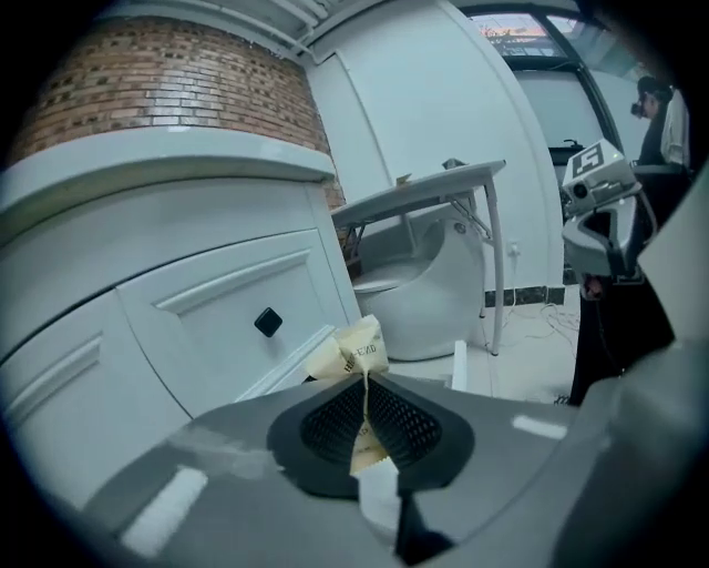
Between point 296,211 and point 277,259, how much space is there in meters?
0.096

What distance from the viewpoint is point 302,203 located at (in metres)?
0.272

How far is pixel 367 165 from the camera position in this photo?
3.550 feet

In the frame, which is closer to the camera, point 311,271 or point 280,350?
point 280,350

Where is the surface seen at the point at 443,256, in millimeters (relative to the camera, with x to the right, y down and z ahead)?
(318, -107, 570)

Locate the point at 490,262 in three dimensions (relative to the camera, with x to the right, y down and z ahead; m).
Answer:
(0.786, -0.139, 0.831)

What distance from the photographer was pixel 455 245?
0.562 m

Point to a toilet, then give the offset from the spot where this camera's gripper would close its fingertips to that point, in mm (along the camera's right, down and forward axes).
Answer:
(432,294), offset (275, -21, 485)

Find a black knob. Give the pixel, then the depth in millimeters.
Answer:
(267, 323), 191 millimeters

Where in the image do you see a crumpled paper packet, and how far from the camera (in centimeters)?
[351,354], 11.6 centimeters

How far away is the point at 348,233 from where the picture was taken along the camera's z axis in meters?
0.909

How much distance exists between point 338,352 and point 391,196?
0.514m

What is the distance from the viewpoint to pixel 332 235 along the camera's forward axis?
0.321m

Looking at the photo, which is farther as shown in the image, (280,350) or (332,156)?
(332,156)

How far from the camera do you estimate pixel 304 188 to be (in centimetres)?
27.6

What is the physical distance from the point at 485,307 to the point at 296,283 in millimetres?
1070

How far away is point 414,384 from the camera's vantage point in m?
0.083

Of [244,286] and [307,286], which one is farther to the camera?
[307,286]

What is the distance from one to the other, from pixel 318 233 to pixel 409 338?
1.859ft

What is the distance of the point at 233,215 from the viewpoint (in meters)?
0.177
